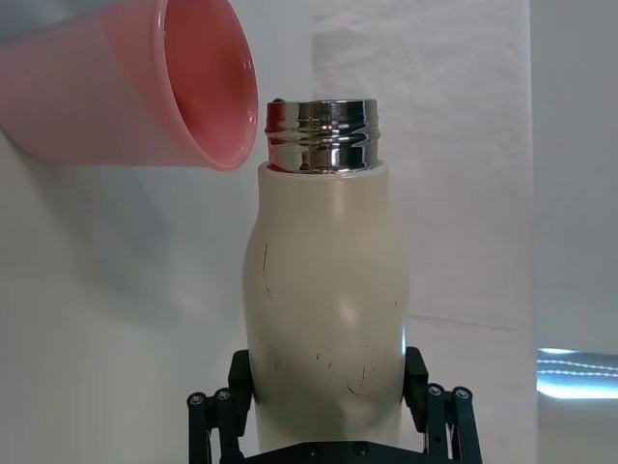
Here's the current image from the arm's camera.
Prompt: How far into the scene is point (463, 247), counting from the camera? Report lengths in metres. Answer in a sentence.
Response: I'd say 0.547 m.

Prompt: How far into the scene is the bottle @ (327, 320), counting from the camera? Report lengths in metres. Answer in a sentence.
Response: I'd say 0.135 m.

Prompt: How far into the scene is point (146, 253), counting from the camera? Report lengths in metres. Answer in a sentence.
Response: I'd say 0.220 m.

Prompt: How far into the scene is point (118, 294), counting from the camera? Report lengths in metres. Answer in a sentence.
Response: I'd say 0.198 m.

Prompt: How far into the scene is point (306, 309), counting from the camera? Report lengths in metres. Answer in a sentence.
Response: I'd say 0.135 m.

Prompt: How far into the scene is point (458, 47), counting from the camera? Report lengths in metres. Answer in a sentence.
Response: I'd say 0.557 m.

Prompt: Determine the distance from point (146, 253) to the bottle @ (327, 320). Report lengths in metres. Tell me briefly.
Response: Somewhere around 0.134 m.

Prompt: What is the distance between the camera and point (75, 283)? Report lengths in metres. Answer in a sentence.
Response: That's 0.174 m.

